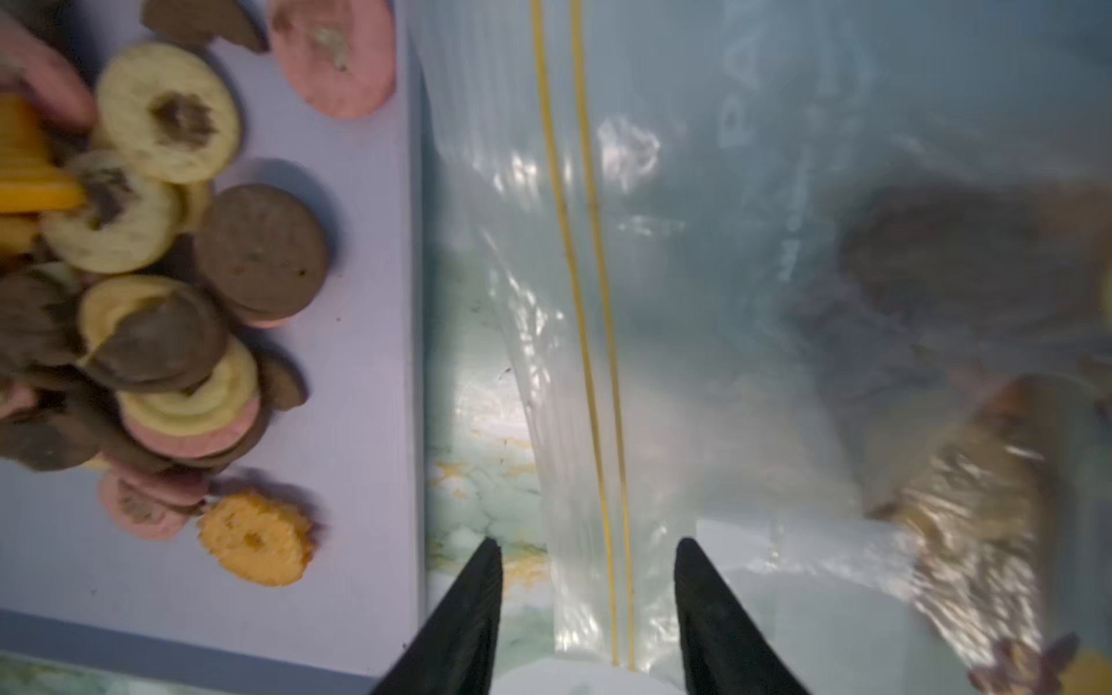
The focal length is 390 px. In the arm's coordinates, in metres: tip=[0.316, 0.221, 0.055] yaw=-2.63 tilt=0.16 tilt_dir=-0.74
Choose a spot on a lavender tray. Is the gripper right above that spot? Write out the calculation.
Lavender tray: at (360, 362)
Going straight down, the gripper lands at: (586, 457)
Gap right in the image ≈ -0.075 m
Gap up in the image ≈ 0.032 m
Image right, in the arm's axes = (cos(yaw), sin(yaw)) = (cos(-2.63), sin(-2.63)) = (-0.872, -0.490)
Image up, in the arm's axes = (-sin(yaw), cos(yaw)) = (0.490, -0.872)
Move = gap right × image right + gap up × image up = -0.075 × (-0.872, -0.490) + 0.032 × (0.490, -0.872) = (0.081, 0.009) m
Goal = tip + move = (0.316, 0.221) + (0.081, 0.009) = (0.397, 0.230) m
Distance to move = √(0.081² + 0.009²) = 0.081 m
Lined up (within 0.02 m)? 0.081 ≥ 0.02, so no
